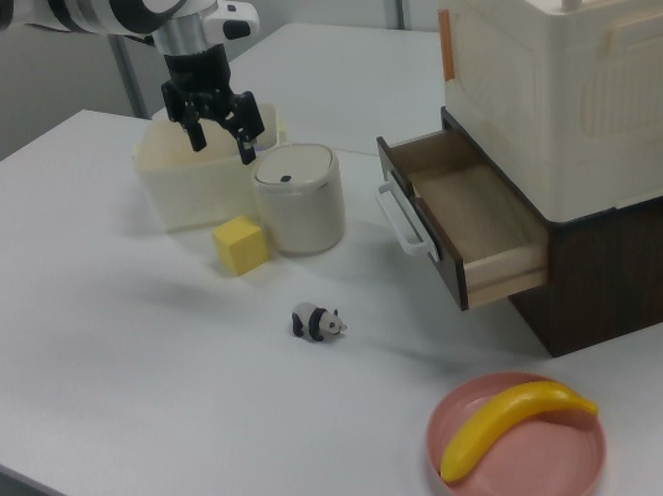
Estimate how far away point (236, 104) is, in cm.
94.6
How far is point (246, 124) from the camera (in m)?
0.959
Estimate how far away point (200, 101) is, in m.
0.984
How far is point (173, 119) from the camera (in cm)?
103.7
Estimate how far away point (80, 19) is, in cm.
81.1
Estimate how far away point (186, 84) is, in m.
0.940
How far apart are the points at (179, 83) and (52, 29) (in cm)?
15.7
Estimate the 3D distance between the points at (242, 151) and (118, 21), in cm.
25.8
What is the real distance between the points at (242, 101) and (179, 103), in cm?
13.0
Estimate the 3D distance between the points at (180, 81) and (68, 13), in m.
0.166
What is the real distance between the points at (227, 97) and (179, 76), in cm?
6.5
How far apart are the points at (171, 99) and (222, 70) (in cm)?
10.8
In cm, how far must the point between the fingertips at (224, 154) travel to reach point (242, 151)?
5.5
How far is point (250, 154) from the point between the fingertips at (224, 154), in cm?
5.9
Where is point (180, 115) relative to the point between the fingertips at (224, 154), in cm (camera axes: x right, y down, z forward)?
-5.9, -5.3, -0.3
